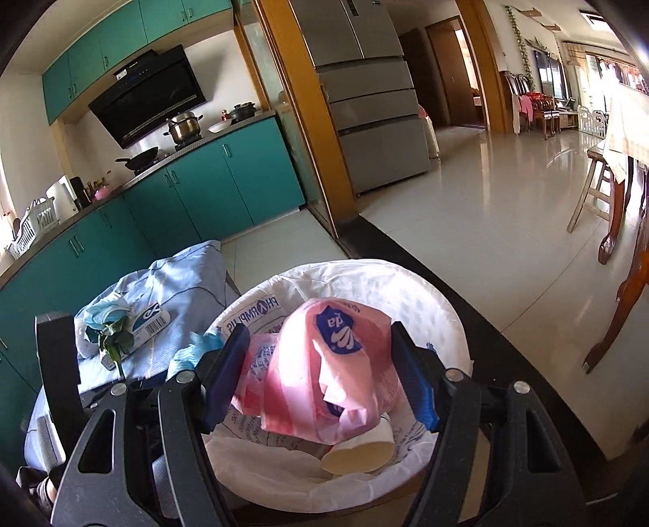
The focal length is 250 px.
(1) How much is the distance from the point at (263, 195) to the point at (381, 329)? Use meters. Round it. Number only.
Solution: 1.78
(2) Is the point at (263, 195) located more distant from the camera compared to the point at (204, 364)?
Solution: Yep
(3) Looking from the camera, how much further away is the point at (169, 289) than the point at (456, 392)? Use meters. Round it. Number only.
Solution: 0.31
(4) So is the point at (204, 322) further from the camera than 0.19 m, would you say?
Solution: Yep
